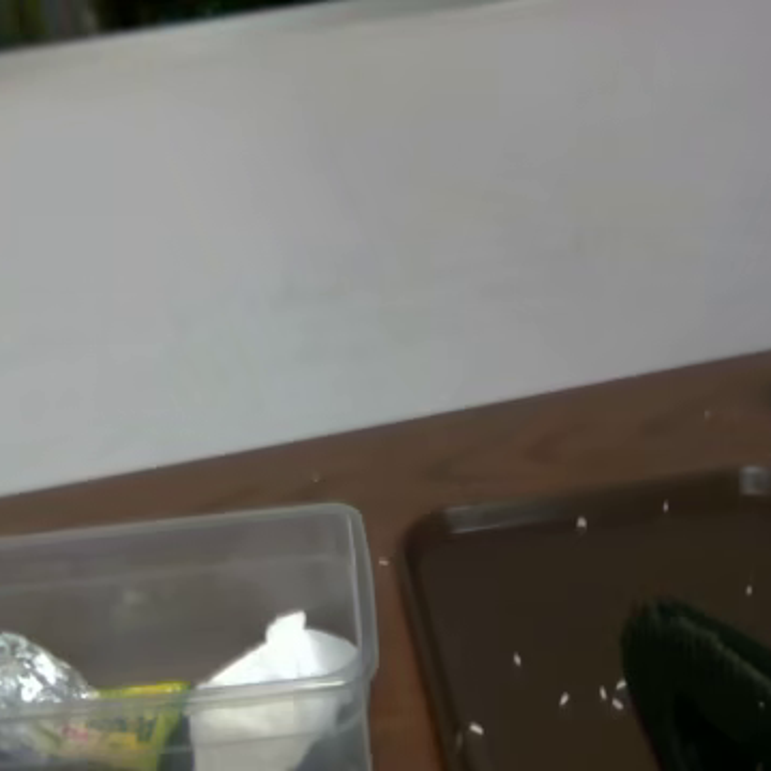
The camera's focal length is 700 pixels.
[INFO] the white tissue separation from fingertips: 12.2 inches
[INFO] fingertips to the brown tray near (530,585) along approach axis: 10.7 inches
[INFO] the brown tray lateral offset from jaws: Right by 5.8 inches
